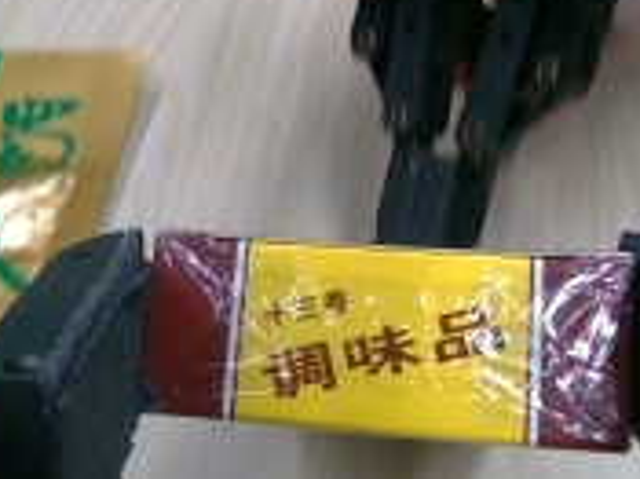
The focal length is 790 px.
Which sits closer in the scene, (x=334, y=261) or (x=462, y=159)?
(x=334, y=261)

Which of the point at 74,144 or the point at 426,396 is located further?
the point at 74,144

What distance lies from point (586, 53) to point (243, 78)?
15.0cm

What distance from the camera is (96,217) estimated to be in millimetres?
254

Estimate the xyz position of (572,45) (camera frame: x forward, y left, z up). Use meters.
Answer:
(0.179, -0.057, 0.044)

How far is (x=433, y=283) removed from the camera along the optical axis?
0.307ft

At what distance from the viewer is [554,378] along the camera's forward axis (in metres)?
0.090

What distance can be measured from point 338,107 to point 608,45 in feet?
0.360

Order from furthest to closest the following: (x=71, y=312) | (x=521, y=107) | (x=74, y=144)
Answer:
(x=74, y=144)
(x=521, y=107)
(x=71, y=312)

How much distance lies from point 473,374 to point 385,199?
0.400ft

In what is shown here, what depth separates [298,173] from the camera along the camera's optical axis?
26.6 cm

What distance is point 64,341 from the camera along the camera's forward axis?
7.1cm

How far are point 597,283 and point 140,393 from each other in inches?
2.15

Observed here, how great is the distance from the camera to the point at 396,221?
205mm

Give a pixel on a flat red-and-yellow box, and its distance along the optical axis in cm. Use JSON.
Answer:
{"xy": [389, 352], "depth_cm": 9.1}

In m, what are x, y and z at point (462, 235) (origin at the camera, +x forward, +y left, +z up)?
(0.199, -0.036, 0.001)

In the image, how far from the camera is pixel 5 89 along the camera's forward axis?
290 mm

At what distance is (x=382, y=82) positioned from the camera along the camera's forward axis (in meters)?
0.212
